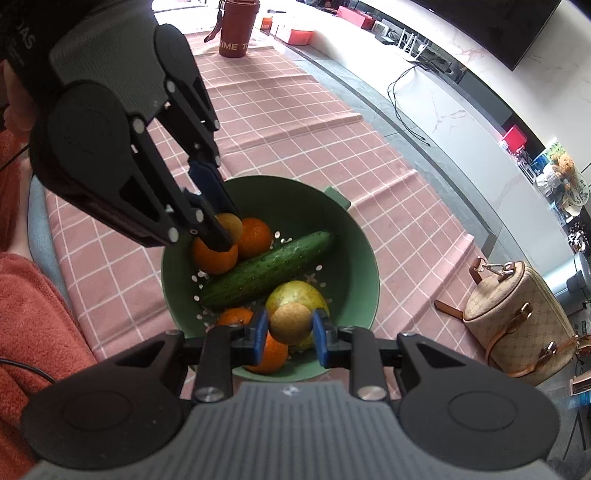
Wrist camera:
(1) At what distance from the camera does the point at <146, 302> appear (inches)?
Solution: about 10.0 inches
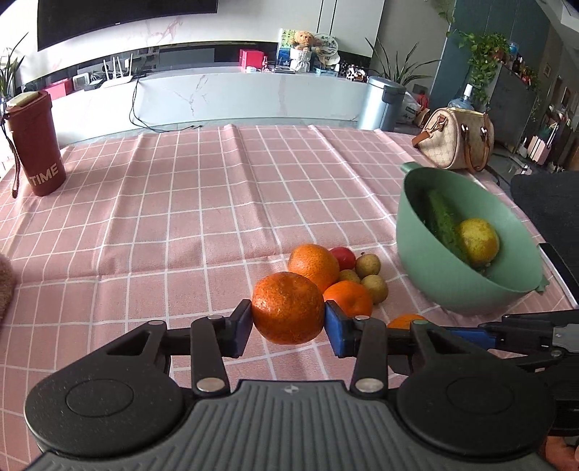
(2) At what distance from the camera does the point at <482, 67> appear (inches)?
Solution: about 66.2 inches
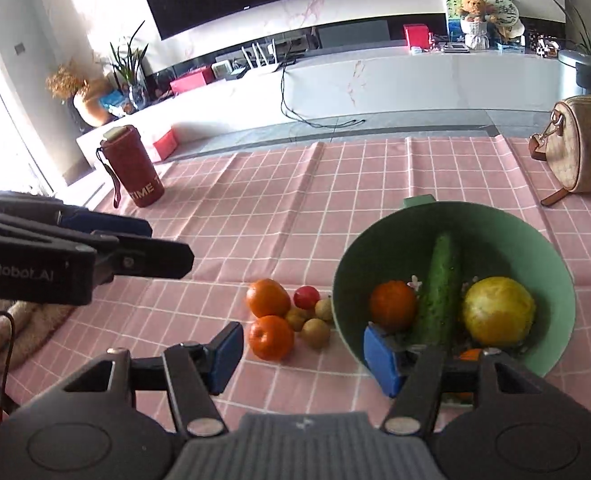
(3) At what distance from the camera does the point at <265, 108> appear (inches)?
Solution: about 69.0 inches
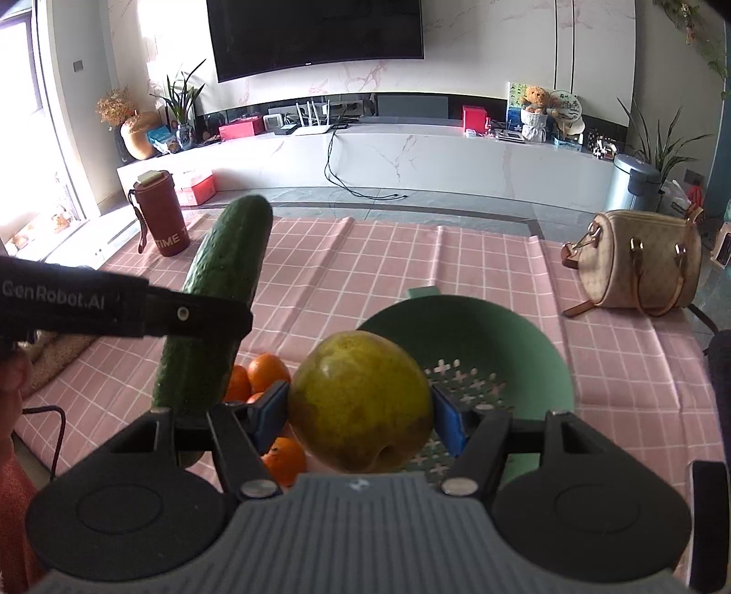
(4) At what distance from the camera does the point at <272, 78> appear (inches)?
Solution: about 63.6 inches
